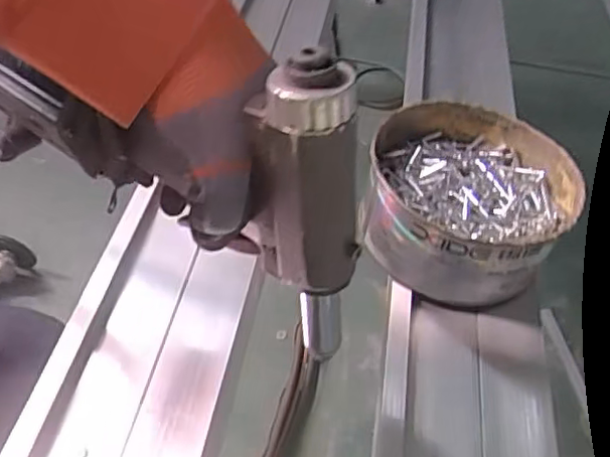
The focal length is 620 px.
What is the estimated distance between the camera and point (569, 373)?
113.0 cm

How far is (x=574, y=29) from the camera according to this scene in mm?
1672

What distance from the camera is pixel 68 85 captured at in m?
0.27

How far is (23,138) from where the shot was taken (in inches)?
15.36

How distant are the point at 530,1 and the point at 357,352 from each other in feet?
3.43

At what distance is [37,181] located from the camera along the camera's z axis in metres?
1.38

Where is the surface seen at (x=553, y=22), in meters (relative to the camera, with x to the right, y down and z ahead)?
(0.665, -0.551, 1.656)

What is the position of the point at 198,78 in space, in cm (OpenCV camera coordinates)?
(-4.5, -6.3, 26.0)

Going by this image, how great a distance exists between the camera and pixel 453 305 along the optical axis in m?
0.49

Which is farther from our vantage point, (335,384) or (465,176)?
(335,384)

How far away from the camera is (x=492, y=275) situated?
1.524 feet

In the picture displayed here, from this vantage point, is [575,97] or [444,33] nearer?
[444,33]

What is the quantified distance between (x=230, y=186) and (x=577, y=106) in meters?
1.91

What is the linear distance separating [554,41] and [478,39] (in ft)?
3.46

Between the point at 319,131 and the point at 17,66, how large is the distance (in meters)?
0.20

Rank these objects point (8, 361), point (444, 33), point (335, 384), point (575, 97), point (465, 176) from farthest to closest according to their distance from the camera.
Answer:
point (575, 97), point (335, 384), point (444, 33), point (465, 176), point (8, 361)

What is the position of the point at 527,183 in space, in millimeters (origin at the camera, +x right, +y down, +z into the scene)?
(192, -39, 532)

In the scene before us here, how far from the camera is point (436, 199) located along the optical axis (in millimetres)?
494

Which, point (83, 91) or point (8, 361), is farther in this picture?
point (8, 361)

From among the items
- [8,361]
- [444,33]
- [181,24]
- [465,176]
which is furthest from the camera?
[444,33]

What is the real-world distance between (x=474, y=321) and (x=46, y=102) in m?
0.34

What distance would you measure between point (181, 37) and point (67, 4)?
0.152 ft

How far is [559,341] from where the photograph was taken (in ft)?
3.90
